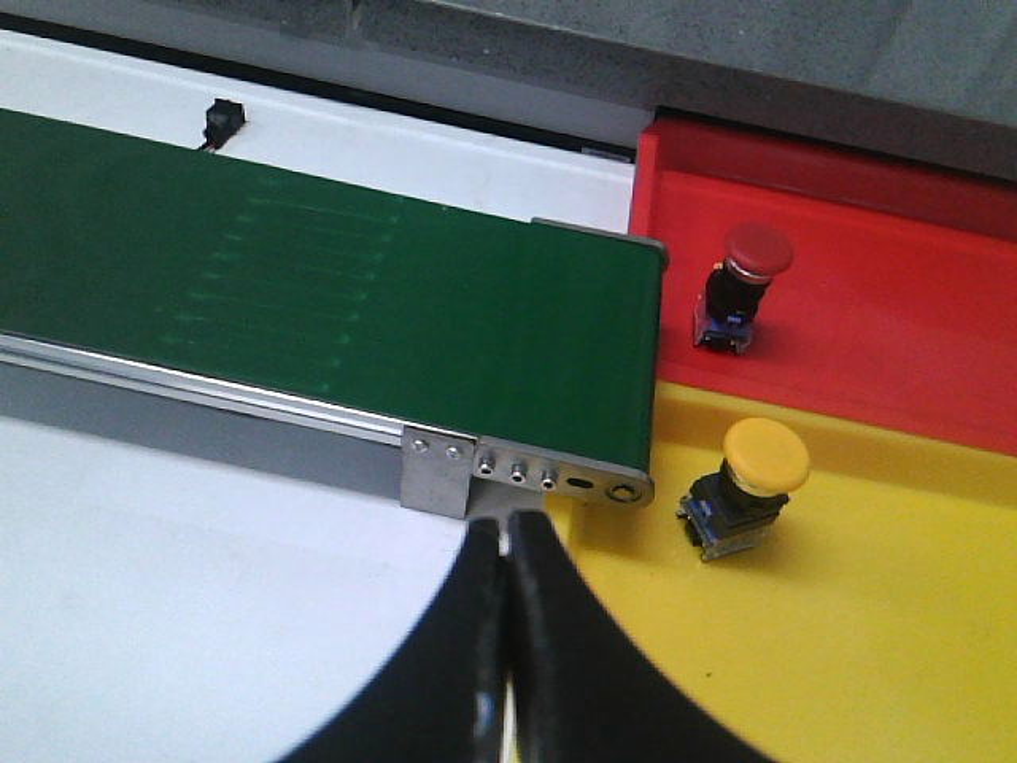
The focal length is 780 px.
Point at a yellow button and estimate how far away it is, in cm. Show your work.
Position in the image: (768, 457)
Edge pixels: (728, 465), (804, 446)
Span in pixels = √((804 − 728)² + (465 − 446)²) = 78 px
True span ≈ 3.6 cm
Distance from the camera = focal length × true span ÷ span in pixels = 780 × 3.6 ÷ 78 = 36.0 cm
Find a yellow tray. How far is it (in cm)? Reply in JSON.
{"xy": [849, 639], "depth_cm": 37.4}
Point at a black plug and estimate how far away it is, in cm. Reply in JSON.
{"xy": [224, 118], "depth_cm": 55.8}
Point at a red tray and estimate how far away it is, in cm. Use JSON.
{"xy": [887, 326], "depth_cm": 51.2}
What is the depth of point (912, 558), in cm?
40.6
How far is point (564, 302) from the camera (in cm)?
40.0
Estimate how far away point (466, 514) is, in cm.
39.5
